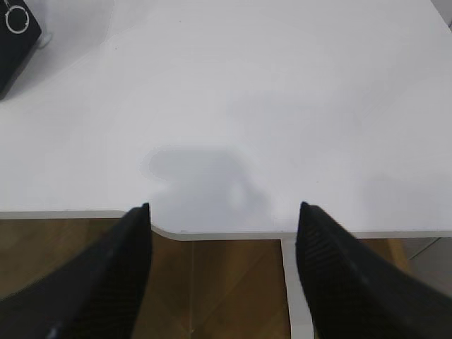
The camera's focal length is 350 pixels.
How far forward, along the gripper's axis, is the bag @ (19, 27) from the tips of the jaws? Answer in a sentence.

Only counting the approach direction, the bag @ (19, 27) is forward of the fingertip plane by 34.7cm.

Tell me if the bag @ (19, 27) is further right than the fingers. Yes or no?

no

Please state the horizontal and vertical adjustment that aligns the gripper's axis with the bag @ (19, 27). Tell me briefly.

You'd move 23.6cm to the left and 4.1cm up.

